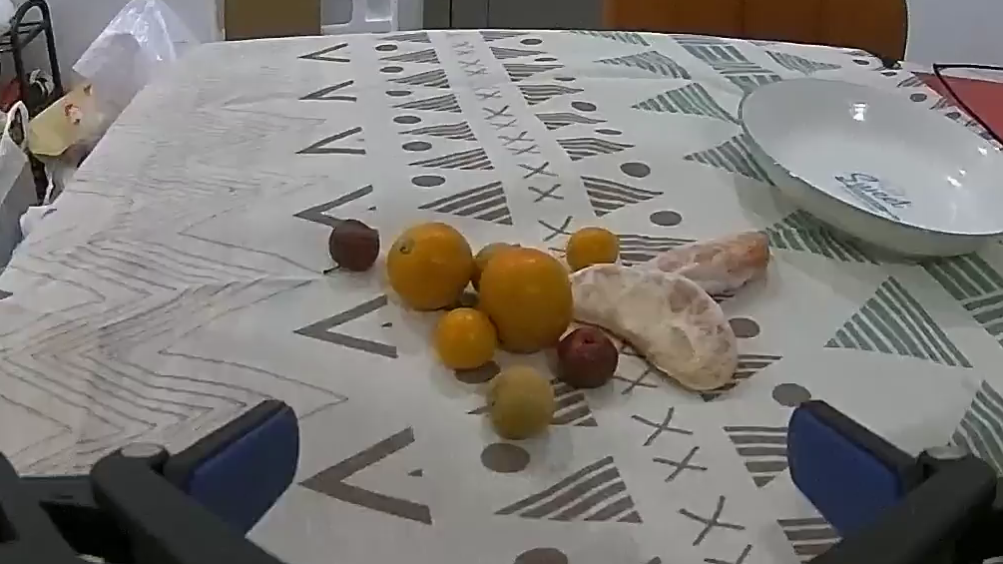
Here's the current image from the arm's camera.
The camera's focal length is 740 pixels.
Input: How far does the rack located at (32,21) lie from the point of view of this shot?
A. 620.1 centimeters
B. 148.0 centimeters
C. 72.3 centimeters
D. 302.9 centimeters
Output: B. 148.0 centimeters
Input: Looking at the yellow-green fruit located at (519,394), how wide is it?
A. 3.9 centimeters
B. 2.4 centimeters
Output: B. 2.4 centimeters
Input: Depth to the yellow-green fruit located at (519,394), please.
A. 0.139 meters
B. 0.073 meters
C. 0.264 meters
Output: C. 0.264 meters
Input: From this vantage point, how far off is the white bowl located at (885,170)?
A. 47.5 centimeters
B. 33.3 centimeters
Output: A. 47.5 centimeters
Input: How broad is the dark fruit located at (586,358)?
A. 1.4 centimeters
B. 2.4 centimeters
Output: B. 2.4 centimeters
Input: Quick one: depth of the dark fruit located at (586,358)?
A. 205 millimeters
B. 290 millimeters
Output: B. 290 millimeters
